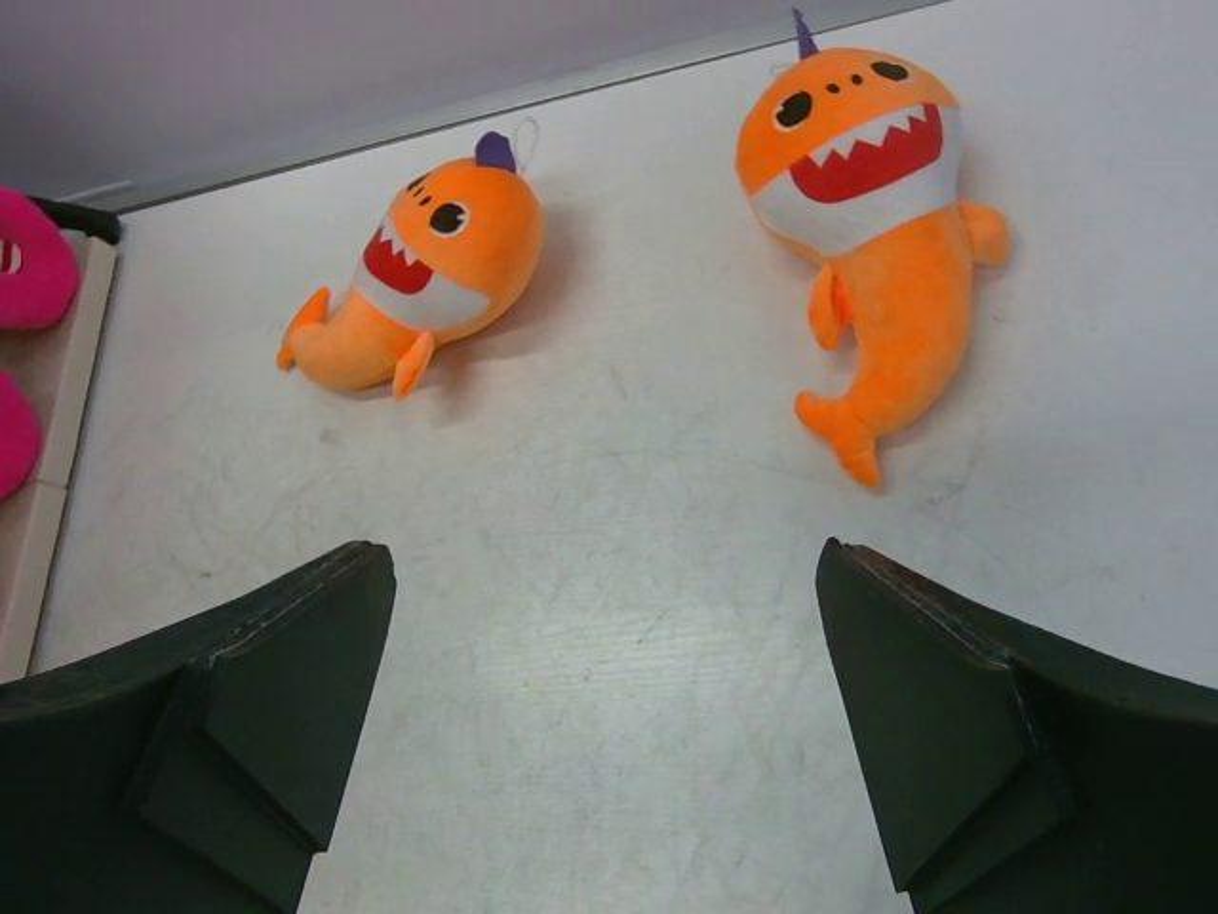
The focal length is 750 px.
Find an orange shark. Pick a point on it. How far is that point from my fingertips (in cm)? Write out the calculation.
Where the fingertips would meet: at (590, 549), depth ≈ 14.9 cm
Orange shark: at (450, 258), depth ≈ 43.8 cm
Forward = object depth − fingertip depth = 43.8 − 14.9 = 28.9 cm
Right of the fingertips ≈ -8.8 cm
Down from the fingertips ≈ -13.4 cm
Straight-line distance = √(forward² + right² + down²) = √(28.9² + (-8.8)² + (-13.4)²) = 33.0 cm
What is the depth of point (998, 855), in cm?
8.3
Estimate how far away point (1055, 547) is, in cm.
36.6
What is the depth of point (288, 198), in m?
0.635
